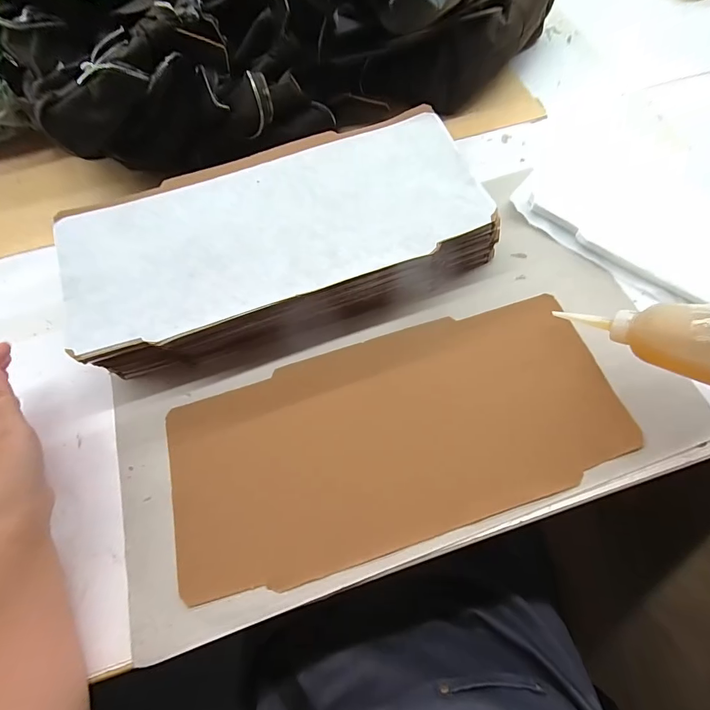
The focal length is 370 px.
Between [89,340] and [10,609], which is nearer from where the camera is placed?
[10,609]

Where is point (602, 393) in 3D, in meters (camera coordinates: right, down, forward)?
(0.239, 0.037, 0.362)

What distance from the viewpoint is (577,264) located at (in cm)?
42.4

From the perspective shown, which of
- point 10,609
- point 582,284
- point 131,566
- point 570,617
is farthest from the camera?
point 570,617

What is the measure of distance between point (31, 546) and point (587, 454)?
46.7cm

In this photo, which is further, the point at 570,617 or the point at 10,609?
the point at 570,617

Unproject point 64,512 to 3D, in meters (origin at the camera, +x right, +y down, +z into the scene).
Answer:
(-0.266, 0.144, 0.343)

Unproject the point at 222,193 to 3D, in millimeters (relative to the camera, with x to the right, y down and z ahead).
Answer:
(-143, -174, 404)

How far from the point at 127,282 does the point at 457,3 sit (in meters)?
0.490

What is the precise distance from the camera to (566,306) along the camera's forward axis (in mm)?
410

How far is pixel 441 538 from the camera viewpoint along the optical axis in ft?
1.057

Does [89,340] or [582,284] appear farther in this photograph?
[582,284]

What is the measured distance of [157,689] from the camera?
1.747ft

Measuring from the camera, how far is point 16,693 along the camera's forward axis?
255 millimetres

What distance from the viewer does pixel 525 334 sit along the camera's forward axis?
0.394 metres

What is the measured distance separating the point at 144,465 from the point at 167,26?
451 mm

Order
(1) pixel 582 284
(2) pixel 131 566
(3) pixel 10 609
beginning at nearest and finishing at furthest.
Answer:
(3) pixel 10 609, (2) pixel 131 566, (1) pixel 582 284

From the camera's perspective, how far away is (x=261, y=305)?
1.165ft

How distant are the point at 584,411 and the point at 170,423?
404 millimetres

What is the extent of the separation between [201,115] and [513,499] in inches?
21.39

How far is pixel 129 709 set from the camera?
19.84 inches

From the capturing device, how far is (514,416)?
1.267ft

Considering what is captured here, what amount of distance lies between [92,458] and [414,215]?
0.397 metres
